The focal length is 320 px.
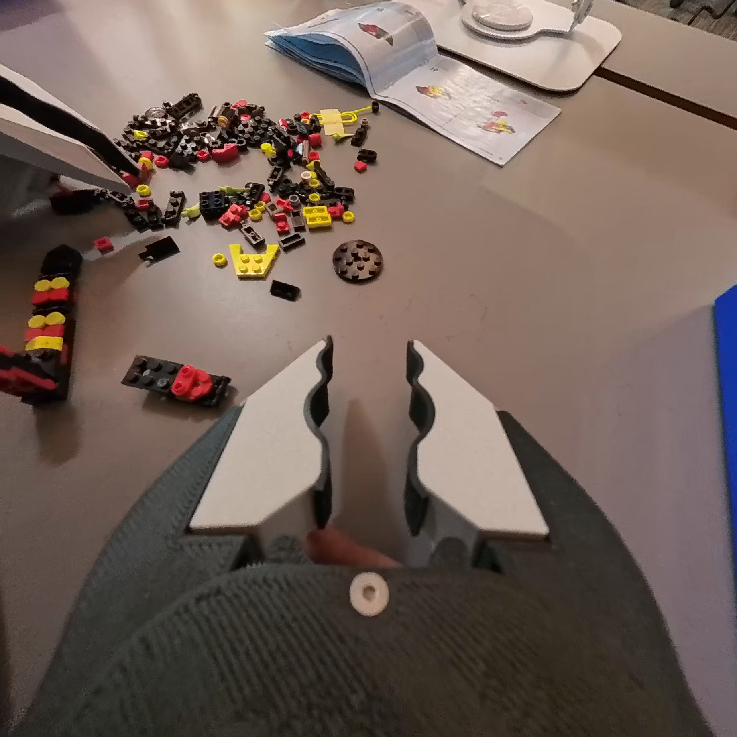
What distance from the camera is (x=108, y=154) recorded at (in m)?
0.199

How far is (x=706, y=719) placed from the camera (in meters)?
0.121

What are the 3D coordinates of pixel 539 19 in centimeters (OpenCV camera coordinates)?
(18.3, -37.4, 34.7)

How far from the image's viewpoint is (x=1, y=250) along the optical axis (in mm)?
204

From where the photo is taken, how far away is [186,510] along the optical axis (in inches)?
2.60

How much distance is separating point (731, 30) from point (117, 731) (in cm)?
347.2

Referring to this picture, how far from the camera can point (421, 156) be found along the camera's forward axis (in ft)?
0.842

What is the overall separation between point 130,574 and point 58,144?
22.5cm

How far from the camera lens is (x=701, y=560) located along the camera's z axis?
14.4 centimetres

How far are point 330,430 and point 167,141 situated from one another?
25.9cm

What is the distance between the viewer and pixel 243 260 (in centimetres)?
20.2

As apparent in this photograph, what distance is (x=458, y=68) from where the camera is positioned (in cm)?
30.8

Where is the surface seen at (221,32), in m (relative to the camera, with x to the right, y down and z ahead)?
(-0.145, -0.333, 0.324)

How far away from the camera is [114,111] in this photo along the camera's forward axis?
266 mm

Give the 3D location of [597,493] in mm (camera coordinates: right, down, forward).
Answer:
(111, 60, 155)

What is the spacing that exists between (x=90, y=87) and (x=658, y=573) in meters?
0.509

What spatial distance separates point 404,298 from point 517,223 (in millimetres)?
107

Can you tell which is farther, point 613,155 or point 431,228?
point 613,155

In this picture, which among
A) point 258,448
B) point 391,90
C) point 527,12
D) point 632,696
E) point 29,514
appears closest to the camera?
point 632,696

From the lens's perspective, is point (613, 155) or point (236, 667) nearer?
point (236, 667)

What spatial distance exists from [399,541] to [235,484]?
10.0cm

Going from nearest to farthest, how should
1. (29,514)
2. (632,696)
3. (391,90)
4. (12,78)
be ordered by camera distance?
(632,696) → (29,514) → (12,78) → (391,90)

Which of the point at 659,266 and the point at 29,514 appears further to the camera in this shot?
the point at 659,266
